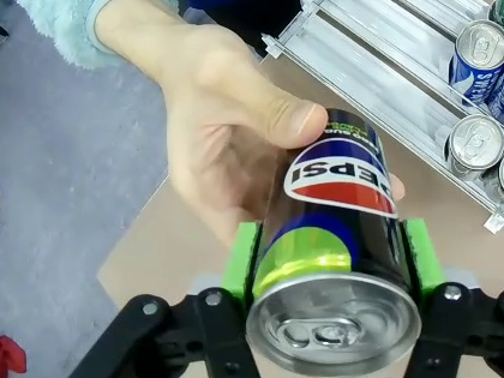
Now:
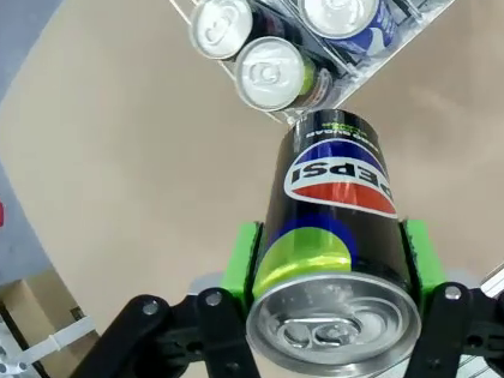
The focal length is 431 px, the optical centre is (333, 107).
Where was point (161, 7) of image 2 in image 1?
hidden
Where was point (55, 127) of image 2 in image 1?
[206, 267]
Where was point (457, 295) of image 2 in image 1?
on the gripper
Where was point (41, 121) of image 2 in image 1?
[183, 263]
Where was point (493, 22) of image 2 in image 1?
out of view
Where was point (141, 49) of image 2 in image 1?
hidden
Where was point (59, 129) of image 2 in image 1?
[212, 268]
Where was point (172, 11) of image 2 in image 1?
hidden
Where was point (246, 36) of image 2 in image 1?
[500, 148]
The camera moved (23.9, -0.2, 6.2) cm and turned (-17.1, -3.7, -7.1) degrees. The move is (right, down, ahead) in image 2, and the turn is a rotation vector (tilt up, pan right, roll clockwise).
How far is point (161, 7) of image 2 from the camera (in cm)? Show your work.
In image 1: hidden, so can't triangulate
Estimated depth ≈ 46.3 cm
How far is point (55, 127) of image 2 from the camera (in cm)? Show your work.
In image 1: (206, 267)
Lens distortion: too large to triangulate
Estimated depth ≈ 51.2 cm
